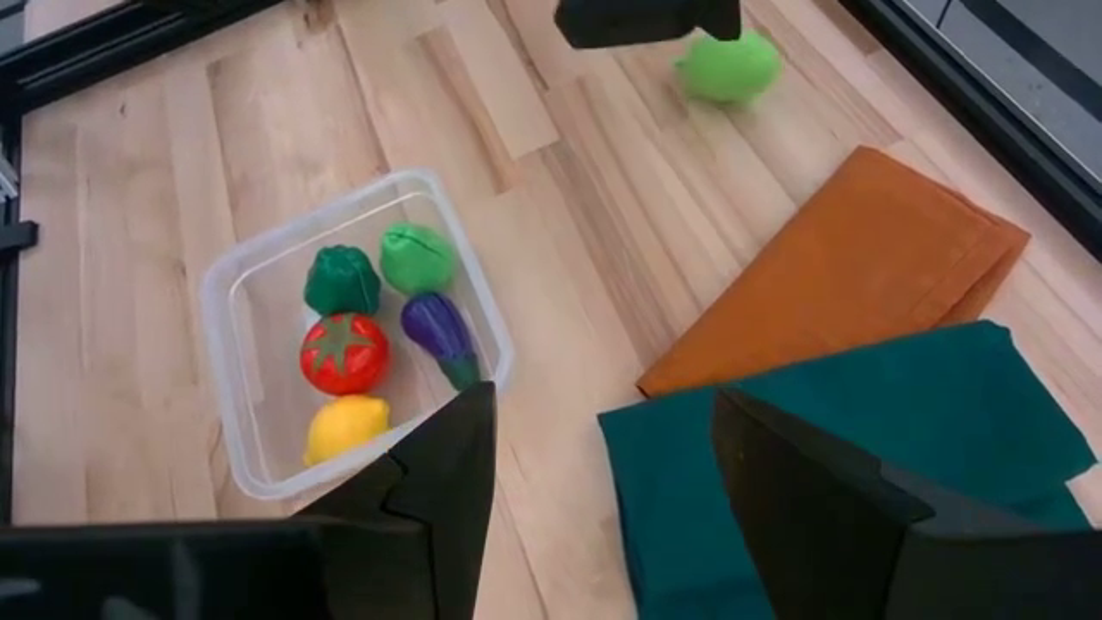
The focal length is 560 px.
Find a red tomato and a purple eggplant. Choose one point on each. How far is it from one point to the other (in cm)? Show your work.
Red tomato: at (346, 347), depth ≈ 34.3 cm
Purple eggplant: at (434, 326), depth ≈ 35.5 cm
Difference across the image ≈ 5.3 cm
Depth difference = 35.5 − 34.3 = 1.2 cm
Distance = √(difference across the image² + depth difference²) = √(5.3² + 1.2²) = 5.4 cm
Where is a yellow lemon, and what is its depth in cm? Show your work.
Pixel: (350, 421)
Opposite edges: (308, 439), (388, 405)
Size in pixels = √((388 − 308)² + (439 − 405)²) = 87 px
Real size ≈ 5.0 cm
Depth = focal length × real size / size in pixels = 560 × 5.0 / 87 = 32.2 cm
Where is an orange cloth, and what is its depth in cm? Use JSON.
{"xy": [885, 264], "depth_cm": 34.8}
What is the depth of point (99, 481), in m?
0.39
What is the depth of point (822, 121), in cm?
41.0
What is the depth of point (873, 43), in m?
0.43
